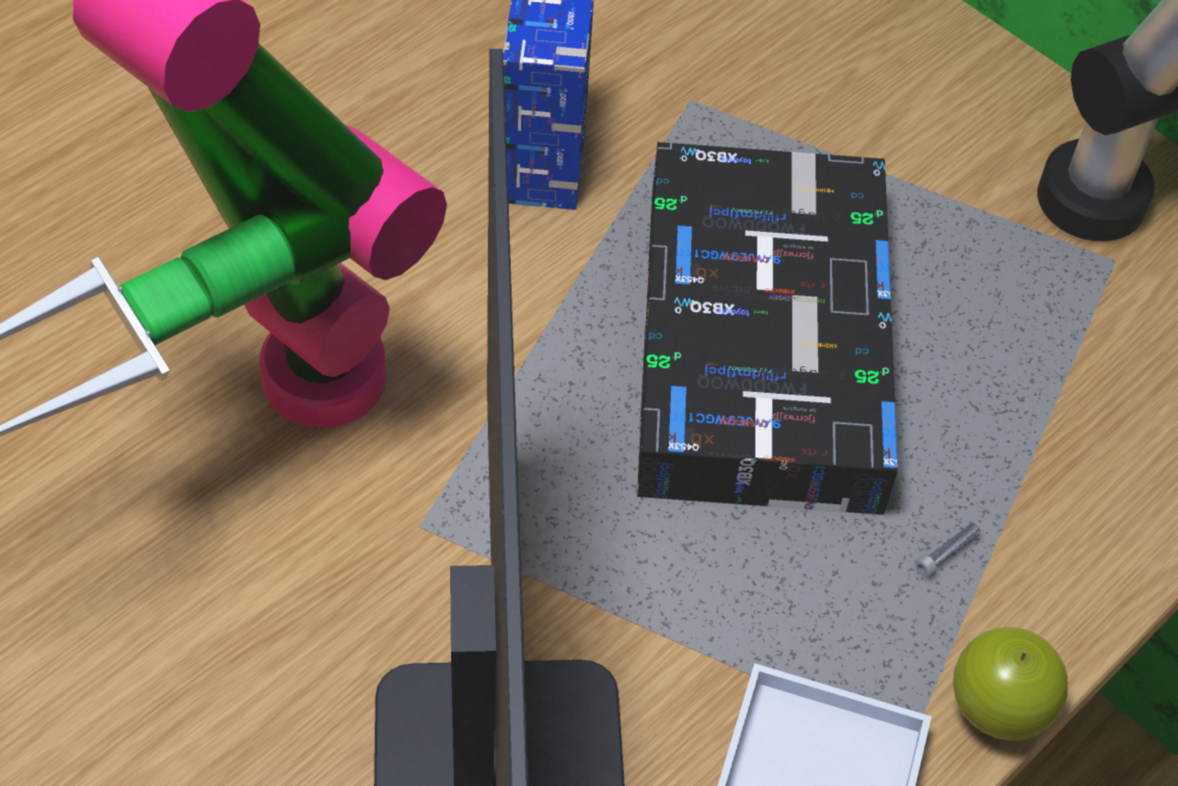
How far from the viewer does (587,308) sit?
5.224 feet

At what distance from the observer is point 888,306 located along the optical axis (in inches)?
60.16

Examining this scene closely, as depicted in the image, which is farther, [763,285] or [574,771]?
[763,285]

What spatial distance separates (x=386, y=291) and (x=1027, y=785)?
41.90 inches

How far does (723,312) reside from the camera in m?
1.517

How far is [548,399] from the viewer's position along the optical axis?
5.046 feet

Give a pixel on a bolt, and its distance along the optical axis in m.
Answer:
(945, 550), 1.459 m

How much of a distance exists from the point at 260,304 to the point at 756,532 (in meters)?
0.404

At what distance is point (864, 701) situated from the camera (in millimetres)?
1375

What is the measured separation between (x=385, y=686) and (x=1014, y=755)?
442 mm

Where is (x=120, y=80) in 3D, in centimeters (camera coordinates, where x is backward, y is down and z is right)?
(-171.7, -27.2, -40.8)

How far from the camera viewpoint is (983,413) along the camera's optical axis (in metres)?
1.549

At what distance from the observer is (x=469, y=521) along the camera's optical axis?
1470 mm

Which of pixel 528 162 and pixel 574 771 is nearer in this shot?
pixel 574 771

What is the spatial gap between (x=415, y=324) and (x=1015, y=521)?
49.2 cm

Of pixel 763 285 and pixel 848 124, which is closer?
pixel 763 285

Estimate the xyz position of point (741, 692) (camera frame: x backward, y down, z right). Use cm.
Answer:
(-139.8, 21.2, 10.8)

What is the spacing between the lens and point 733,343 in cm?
150.0
